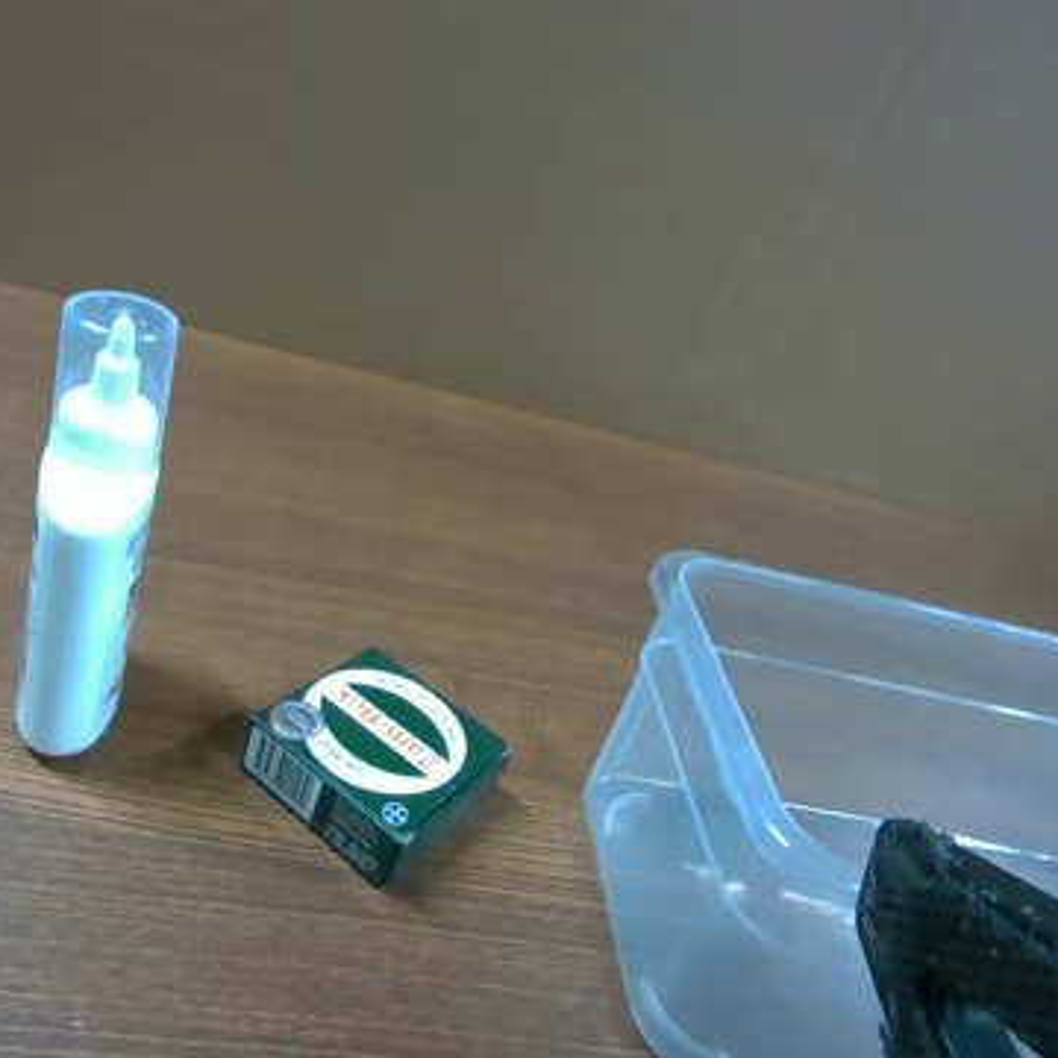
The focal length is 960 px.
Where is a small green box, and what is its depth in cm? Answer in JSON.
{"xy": [371, 759], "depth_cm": 29.7}
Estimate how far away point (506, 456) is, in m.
0.564
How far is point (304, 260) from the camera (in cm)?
57.3
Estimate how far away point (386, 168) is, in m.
0.546
